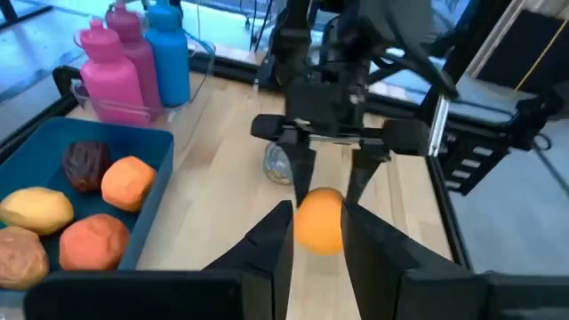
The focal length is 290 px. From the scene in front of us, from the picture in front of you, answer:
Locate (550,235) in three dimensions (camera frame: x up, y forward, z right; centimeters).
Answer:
(-47.0, 188.3, 174.1)

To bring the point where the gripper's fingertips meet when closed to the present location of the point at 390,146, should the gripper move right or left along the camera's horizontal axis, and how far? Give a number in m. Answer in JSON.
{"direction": "right", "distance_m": 0.096}

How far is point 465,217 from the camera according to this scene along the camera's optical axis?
1.840m

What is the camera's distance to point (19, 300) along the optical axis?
11.34 inches

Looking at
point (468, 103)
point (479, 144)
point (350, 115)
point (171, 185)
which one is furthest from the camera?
point (468, 103)

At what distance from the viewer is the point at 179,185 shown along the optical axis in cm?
46.1

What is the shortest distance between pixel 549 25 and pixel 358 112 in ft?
13.321

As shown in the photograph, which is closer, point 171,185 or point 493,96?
point 171,185

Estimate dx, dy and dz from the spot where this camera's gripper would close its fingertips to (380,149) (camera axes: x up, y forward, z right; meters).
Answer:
(0.034, 0.192, 0.087)

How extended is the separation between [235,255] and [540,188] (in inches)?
116.32

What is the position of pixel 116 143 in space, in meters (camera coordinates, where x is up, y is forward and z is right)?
(0.035, 0.497, -0.296)

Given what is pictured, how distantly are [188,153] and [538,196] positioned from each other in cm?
265.6

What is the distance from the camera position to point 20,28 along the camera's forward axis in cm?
263.2

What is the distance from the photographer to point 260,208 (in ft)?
1.509

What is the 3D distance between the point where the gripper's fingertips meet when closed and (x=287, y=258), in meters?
0.030

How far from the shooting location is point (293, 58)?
626mm

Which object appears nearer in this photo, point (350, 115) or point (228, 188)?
point (350, 115)

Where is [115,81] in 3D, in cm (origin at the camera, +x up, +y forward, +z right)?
(13.3, 46.1, -27.8)

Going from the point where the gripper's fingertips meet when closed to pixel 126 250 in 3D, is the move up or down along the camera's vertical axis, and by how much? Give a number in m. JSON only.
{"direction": "down", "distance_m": 0.079}

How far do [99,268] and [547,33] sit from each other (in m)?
4.328

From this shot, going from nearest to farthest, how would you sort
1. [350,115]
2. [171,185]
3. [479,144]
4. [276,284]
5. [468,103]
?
[276,284] < [350,115] < [171,185] < [479,144] < [468,103]

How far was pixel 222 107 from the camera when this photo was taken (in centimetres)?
62.8

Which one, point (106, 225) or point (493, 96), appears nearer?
point (106, 225)

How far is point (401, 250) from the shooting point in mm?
68

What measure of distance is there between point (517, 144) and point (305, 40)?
63.5cm

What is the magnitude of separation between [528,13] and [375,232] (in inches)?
163.89

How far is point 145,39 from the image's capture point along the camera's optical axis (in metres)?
0.520
